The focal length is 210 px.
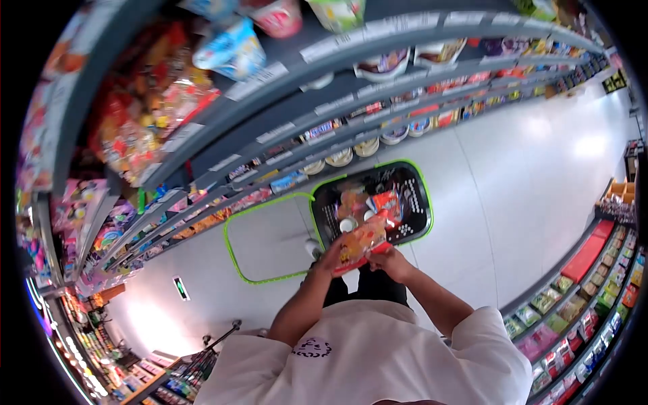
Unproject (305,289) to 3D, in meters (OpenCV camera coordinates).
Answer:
(-0.072, 0.223, 0.478)

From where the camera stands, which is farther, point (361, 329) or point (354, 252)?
point (354, 252)

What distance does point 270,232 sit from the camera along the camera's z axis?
1172 millimetres

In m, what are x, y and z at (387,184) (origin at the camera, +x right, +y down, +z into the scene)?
(0.288, -0.080, 1.097)

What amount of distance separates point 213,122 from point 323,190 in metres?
0.684

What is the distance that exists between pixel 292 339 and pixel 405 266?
0.961ft

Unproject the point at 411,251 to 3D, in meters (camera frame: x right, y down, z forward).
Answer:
(0.490, 0.327, 1.233)

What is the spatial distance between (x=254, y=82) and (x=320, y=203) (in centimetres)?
71.0

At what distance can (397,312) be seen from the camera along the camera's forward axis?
474 mm

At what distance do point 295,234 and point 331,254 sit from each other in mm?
736

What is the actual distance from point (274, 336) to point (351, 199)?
2.928ft

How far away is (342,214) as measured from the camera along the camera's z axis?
1.159 metres

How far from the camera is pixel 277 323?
1.219 feet

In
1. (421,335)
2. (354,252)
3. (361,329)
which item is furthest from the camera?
(354,252)

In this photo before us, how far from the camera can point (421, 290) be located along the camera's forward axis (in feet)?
1.339

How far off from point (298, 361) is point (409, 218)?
3.064ft

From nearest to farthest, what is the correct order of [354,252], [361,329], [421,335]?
[421,335]
[361,329]
[354,252]

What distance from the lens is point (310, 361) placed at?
0.229 meters

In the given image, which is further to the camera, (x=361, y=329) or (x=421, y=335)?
(x=361, y=329)

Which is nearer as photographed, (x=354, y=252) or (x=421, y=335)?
(x=421, y=335)

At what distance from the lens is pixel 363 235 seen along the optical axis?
20.63 inches

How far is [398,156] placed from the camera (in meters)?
1.170

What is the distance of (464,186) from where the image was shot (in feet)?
3.832
